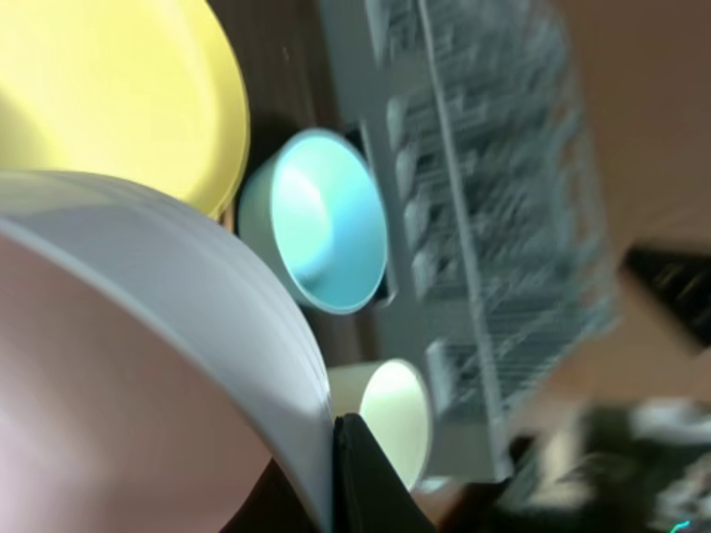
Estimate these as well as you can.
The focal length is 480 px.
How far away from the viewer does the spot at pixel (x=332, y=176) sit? 35.8 cm
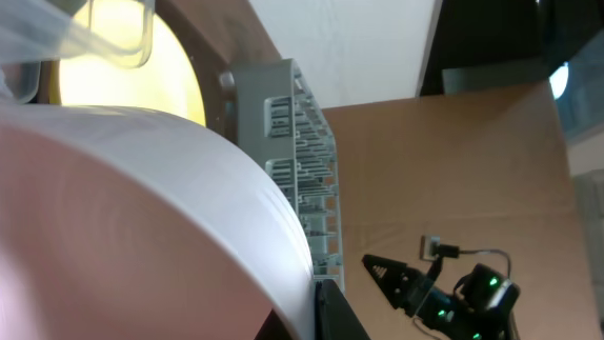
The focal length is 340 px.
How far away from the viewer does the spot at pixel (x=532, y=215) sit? 103.7 cm
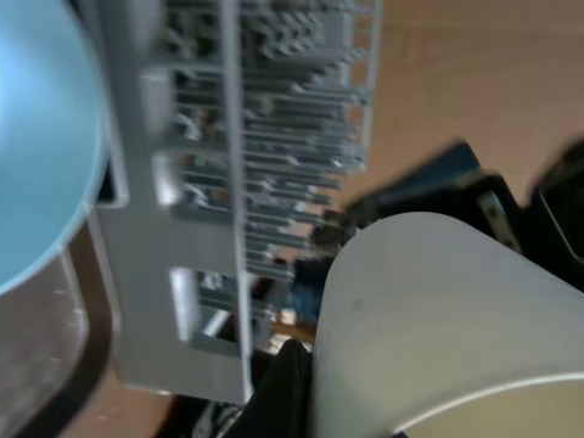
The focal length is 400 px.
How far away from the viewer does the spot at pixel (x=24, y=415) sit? 21.8 cm
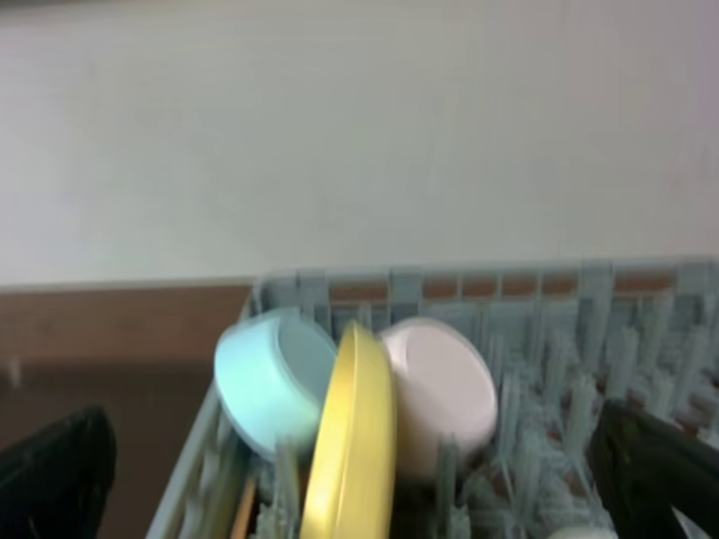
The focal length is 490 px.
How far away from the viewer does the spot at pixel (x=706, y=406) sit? 42.8 cm
